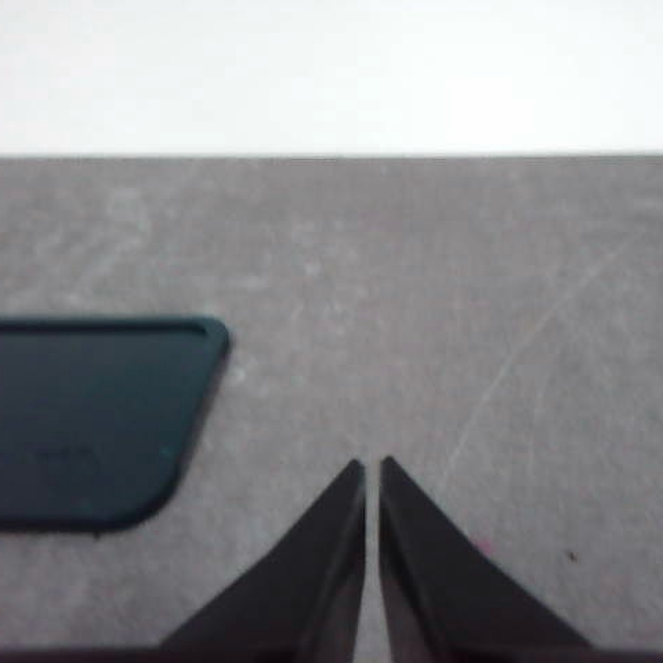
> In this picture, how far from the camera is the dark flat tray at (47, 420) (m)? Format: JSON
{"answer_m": 0.318}
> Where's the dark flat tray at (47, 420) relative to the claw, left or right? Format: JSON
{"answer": "left"}
